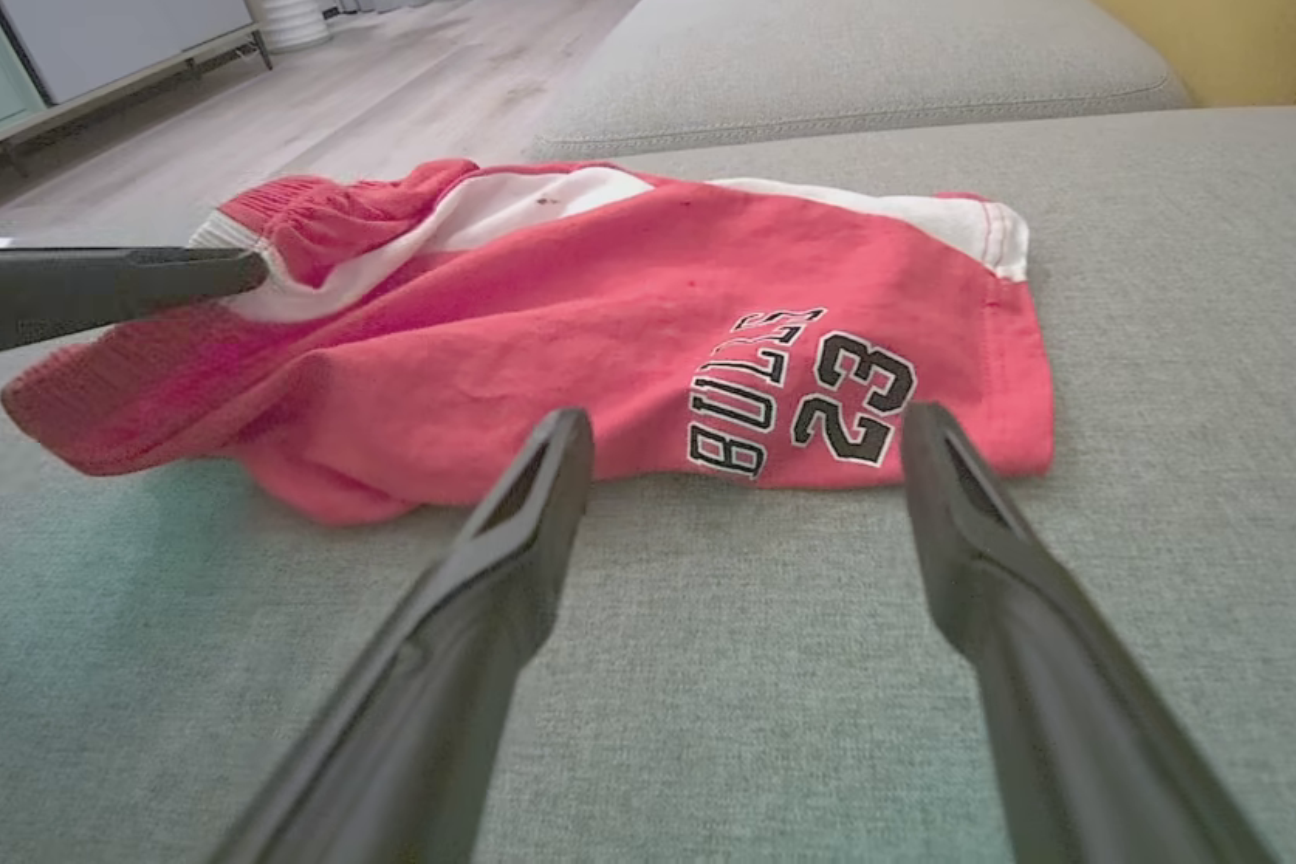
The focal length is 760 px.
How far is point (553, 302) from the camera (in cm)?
22.8
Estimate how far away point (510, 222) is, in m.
0.259
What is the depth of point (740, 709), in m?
0.164
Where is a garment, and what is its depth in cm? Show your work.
Location: (737, 312)
Endpoints: (31, 369), (1030, 296)
Apparent span = √((1030 - 31)² + (369 - 296)²) = 1002 px
Real span ≈ 28.5 cm
Depth = focal length × real span / apparent span = 760 × 28.5 / 1002 = 21.6 cm
